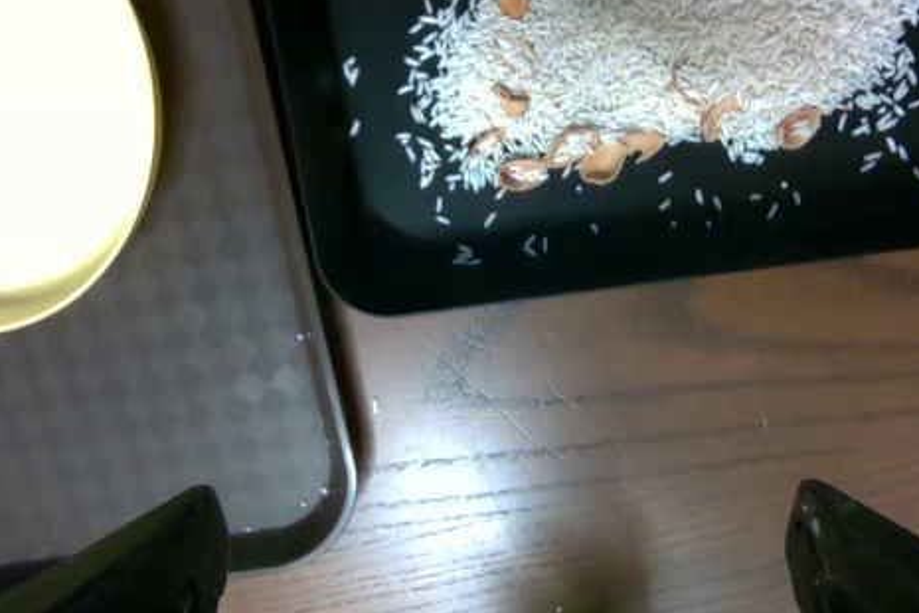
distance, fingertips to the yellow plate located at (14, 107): 282 millimeters
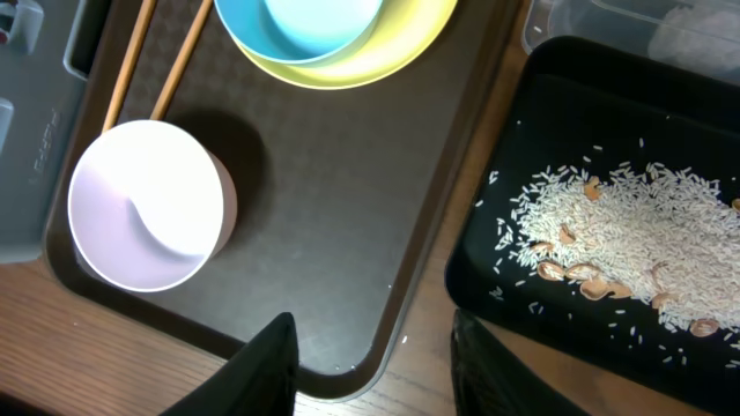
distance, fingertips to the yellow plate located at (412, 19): 252 millimeters
